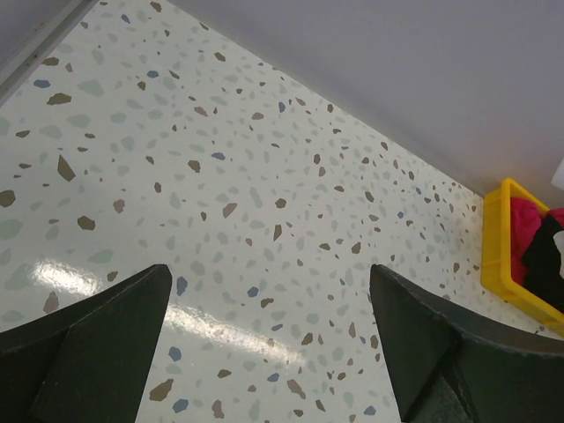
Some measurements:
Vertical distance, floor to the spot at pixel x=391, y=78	3.2in.
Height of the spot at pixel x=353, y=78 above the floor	1.7in.
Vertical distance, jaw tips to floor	10.9in.
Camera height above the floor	16.1in.
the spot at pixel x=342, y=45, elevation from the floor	3.2in.
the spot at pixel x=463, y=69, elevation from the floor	6.5in.
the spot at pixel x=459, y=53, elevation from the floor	7.1in.
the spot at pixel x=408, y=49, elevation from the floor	5.5in.
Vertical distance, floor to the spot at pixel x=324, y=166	0.0in.
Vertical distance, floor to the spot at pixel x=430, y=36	6.8in.
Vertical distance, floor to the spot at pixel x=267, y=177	0.0in.
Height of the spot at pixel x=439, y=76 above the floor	5.3in.
